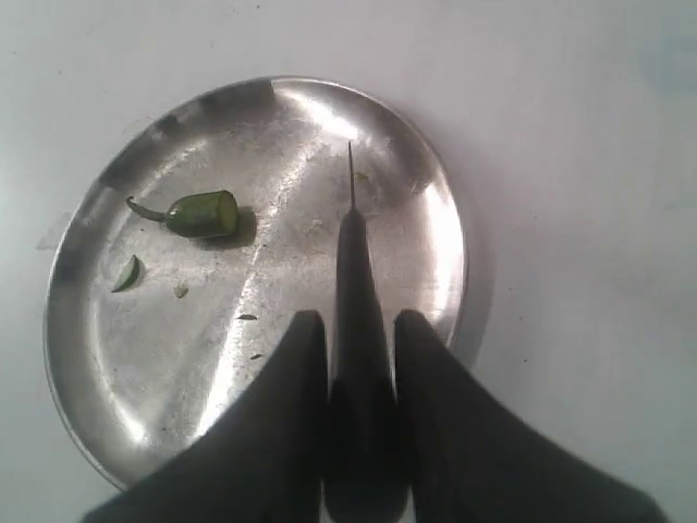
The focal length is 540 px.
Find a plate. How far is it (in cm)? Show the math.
Position in the image: (146, 364)
Opposite edges: (46, 344), (443, 165)
Size in pixels = sqrt((443 - 46)^2 + (344 - 165)^2) = 435 px
Actual size: about 25.4 cm
Distance from the camera = focal length * actual size / size in pixels = 540 * 25.4 / 435 = 31.5 cm
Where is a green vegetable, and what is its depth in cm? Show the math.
Position in the image: (207, 215)
Opposite edges: (181, 198), (184, 237)
Size in pixels = sqrt((184 - 181)^2 + (237 - 198)^2) = 39 px
Actual size: about 2.4 cm
Distance from the camera = focal length * actual size / size in pixels = 540 * 2.4 / 39 = 33.2 cm
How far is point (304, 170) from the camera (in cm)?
33.9
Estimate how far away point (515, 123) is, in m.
0.339
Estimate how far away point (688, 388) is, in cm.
25.1
